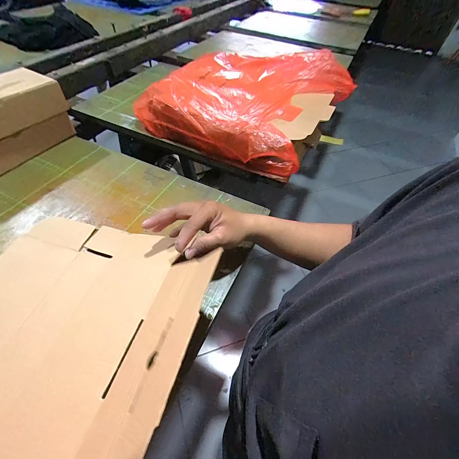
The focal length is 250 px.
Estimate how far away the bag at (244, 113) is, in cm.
59.3
